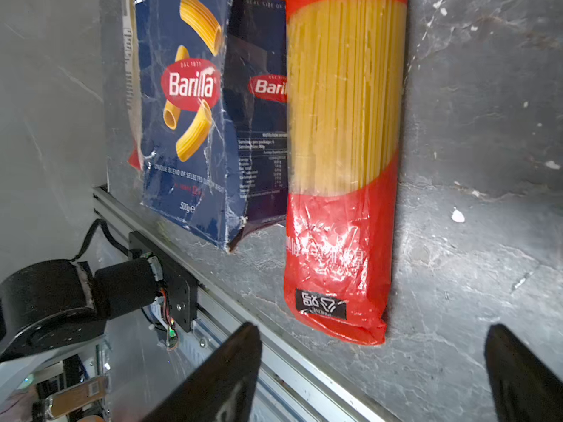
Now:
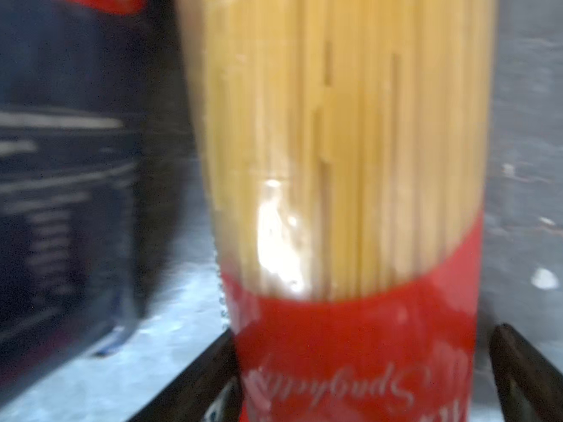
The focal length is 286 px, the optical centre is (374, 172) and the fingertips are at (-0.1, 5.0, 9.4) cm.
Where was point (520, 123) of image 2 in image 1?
[439, 130]
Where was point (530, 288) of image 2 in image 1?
[450, 221]
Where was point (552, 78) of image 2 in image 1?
[453, 106]
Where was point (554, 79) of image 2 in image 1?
[454, 106]
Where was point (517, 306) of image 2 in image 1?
[444, 229]
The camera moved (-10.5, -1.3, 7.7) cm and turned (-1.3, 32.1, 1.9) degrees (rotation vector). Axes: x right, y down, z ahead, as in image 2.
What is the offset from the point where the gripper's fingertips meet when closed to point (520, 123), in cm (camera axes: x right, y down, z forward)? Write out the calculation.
Same point in image 1: (439, 130)
Lens distortion: small
Corrected for the turn = (439, 130) rotated by (1.3, -32.1, -1.9) degrees = (272, 122)
Parallax in x = 272 - 520 = -248 px
Pixels from centre = 272 - 374 = -102 px
Depth = (focal length · move right - pixels from centre · move ahead) / parallax = (286 · (-10.5) - (-102) · 7.7) / (-248) = (-3003 - (-785.4)) / (-248) = -2217.6 / (-248) = 8.9 cm
Right of the camera = (x - centre x) · depth / focal length = (520 - 374) · 8.9 / 286 = 4.5 cm
Down from the camera = (y - centre y) · depth / focal length = (123 - 172) · 8.9 / 286 = -1.5 cm
From the fingertips = (right, down, depth) - fingertips = (4.5, -1.5, 8.9) - (-0.1, 5.0, 9.4) = (4.6, -6.5, -0.5) cm
Between the fingers? no
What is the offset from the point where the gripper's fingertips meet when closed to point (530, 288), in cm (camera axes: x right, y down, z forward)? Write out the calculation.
Same point in image 1: (450, 221)
Lens distortion: small
Corrected for the turn = (450, 221) rotated by (1.3, -32.1, -1.9) degrees = (287, 215)
Parallax in x = 287 - 530 = -243 px
Pixels from centre = 287 - 374 = -87 px
Depth = (focal length · move right - pixels from centre · move ahead) / parallax = (286 · (-10.5) - (-87) · 7.7) / (-243) = (-3003 - (-669.9)) / (-243) = -2333.1 / (-243) = 9.6 cm
Right of the camera ≈ 5.2 cm
Down from the camera ≈ 3.7 cm
From the fingertips = (right, down, depth) - fingertips = (5.2, 3.7, 9.6) - (-0.1, 5.0, 9.4) = (5.3, -1.3, 0.2) cm
Between the fingers? no
